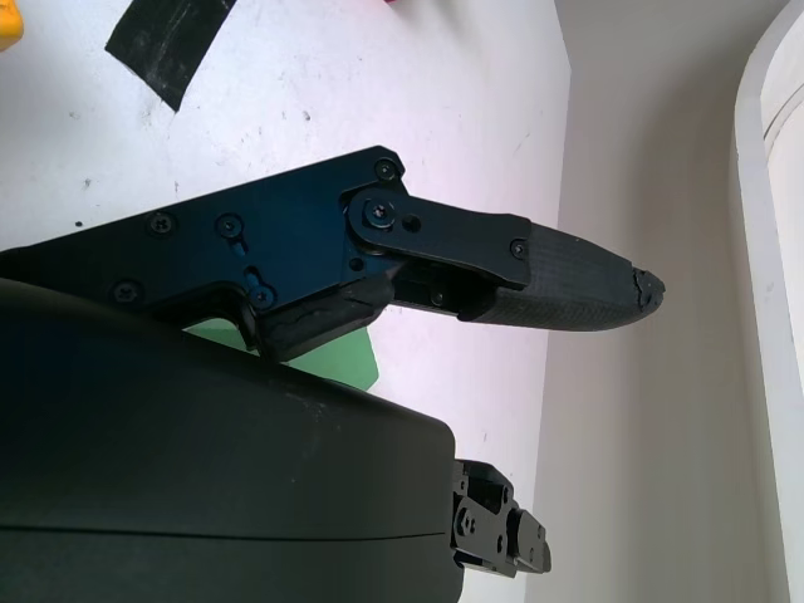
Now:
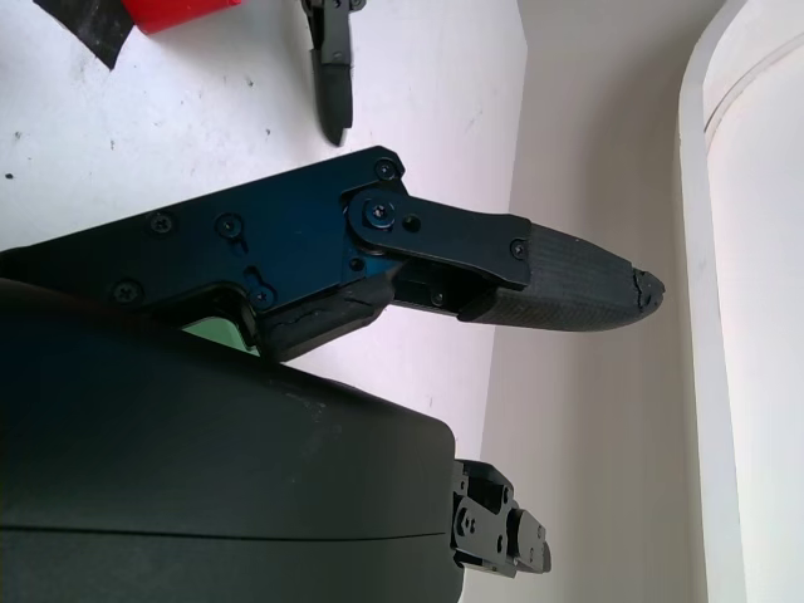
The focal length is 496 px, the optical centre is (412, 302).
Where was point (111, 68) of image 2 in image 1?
[176, 110]
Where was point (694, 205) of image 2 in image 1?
[756, 222]
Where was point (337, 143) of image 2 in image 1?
hidden
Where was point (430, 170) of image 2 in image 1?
[478, 190]
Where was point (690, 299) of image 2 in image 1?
[756, 323]
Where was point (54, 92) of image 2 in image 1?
[122, 137]
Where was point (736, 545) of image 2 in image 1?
out of view
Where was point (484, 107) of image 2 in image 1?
[530, 129]
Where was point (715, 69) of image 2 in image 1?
[773, 80]
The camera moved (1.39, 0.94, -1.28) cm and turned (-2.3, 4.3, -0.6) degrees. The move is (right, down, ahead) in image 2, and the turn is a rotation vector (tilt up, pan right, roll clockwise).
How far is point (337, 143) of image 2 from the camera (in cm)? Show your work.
In image 1: hidden, so can't triangulate
Depth by eye ≈ 33.3 cm
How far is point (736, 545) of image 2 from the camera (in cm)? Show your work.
In image 1: out of view, so can't triangulate
Depth by eye ≈ 56.5 cm
